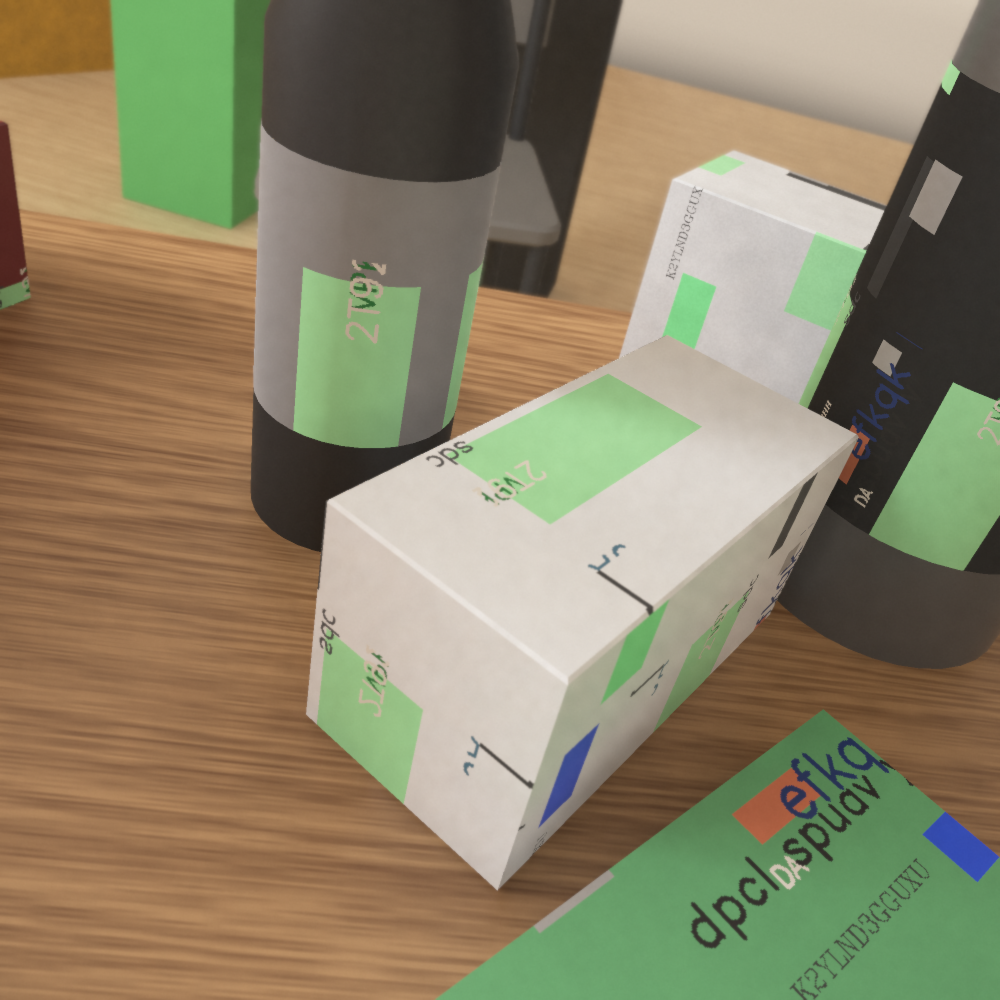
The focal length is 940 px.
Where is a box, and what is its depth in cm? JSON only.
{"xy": [558, 588], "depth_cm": 18.3}
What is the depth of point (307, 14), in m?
0.200
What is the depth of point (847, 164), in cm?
372.2
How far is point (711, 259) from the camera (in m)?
0.356
